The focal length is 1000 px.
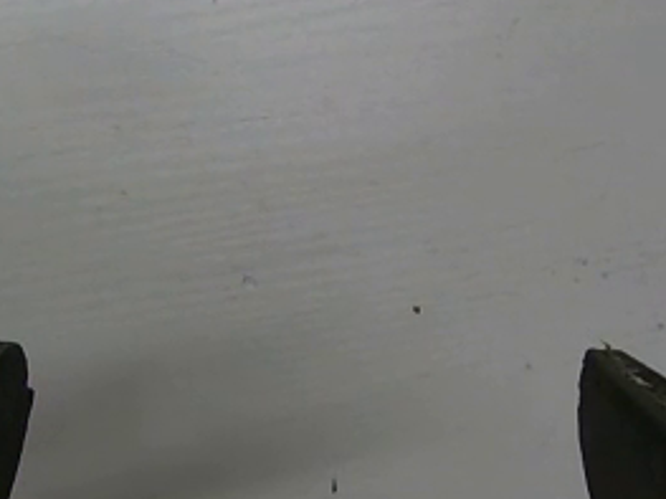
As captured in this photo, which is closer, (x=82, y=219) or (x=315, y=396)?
(x=82, y=219)

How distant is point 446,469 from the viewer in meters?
0.30

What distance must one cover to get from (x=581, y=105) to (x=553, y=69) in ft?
0.05

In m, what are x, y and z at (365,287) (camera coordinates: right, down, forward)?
(0.010, 0.011, 0.288)

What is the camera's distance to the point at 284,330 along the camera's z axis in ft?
0.94

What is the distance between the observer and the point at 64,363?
0.27 meters

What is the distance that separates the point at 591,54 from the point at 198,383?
0.486 feet

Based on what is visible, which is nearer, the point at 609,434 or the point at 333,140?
the point at 609,434

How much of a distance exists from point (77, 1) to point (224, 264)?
0.261ft

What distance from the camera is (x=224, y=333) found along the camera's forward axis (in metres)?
0.28

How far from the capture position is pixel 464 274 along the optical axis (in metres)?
0.29

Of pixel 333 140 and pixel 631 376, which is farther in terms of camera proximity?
pixel 333 140

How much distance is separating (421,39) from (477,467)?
0.13 m

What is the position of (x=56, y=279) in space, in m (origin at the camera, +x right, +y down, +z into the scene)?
(-0.074, 0.008, 0.268)

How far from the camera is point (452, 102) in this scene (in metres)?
0.28

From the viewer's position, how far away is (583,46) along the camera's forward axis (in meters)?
0.29

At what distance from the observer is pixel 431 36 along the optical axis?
27.9 cm

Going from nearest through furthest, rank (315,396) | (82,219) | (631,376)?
1. (631,376)
2. (82,219)
3. (315,396)

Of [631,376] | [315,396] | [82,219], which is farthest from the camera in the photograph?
[315,396]

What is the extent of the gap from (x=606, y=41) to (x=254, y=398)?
146 mm

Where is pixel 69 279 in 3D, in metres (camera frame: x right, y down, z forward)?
(-0.071, 0.008, 0.268)

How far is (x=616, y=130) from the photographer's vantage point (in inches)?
11.69

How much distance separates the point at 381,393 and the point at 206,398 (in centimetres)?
5.2
